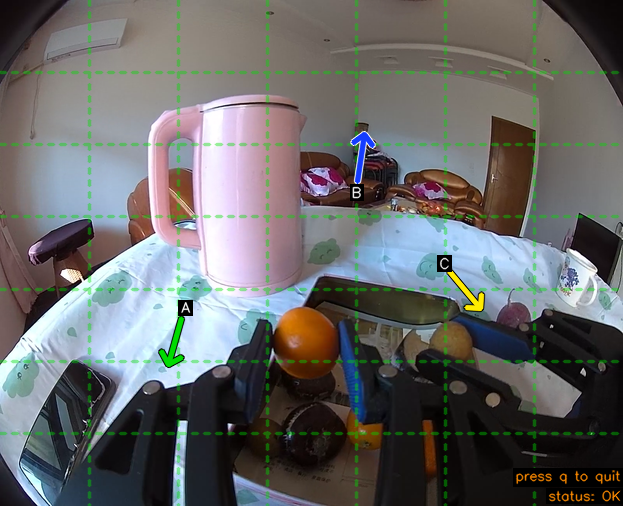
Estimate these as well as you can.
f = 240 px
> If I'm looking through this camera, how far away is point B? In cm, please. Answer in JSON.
{"estimate_cm": 404.6}
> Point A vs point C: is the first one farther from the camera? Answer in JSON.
{"estimate": false}
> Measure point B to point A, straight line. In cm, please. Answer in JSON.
{"estimate_cm": 486.9}
